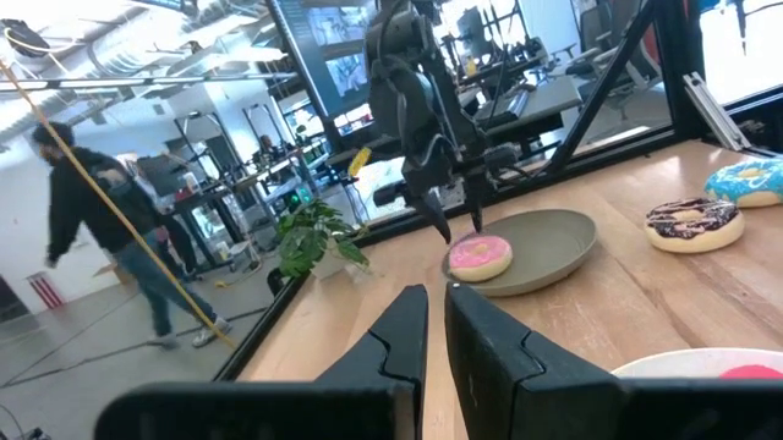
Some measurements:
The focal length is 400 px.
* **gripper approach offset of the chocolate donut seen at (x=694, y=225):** 26.7 centimeters.
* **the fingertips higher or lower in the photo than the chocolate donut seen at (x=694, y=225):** Lower.
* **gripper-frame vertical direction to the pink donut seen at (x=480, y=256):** Down.
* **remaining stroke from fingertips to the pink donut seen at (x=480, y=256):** 36.0 centimeters.
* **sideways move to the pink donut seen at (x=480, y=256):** 9.6 centimeters to the right.
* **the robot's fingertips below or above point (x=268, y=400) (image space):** Above.
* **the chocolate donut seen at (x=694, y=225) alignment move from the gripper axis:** 28.4 centimeters to the right and 7.7 centimeters down.
